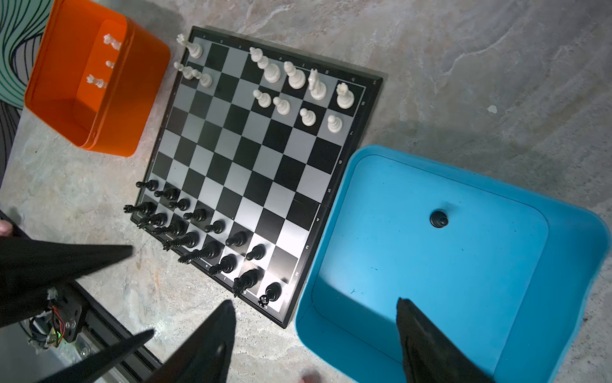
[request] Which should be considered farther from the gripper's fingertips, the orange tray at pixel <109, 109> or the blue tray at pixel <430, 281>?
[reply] the orange tray
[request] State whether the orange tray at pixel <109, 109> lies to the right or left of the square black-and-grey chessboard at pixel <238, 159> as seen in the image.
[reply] left
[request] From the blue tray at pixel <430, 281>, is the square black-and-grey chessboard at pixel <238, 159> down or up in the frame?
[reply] up
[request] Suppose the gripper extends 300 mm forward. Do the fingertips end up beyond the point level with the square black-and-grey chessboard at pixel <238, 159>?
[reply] yes
